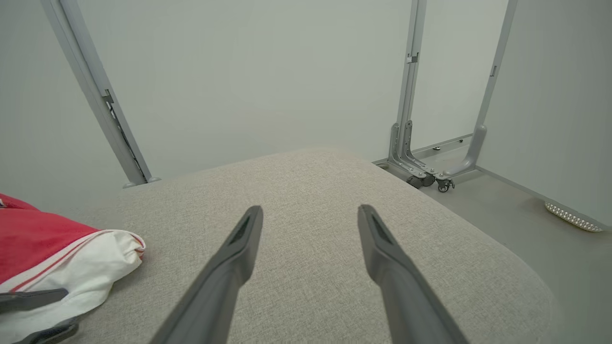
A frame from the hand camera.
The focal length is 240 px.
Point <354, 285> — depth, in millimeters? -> 210
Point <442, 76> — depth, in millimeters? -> 999
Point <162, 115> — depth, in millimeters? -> 660
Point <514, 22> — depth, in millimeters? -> 690
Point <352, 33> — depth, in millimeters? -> 768
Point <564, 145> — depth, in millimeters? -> 658
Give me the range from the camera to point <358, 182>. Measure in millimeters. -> 379
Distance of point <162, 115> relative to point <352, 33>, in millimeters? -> 642
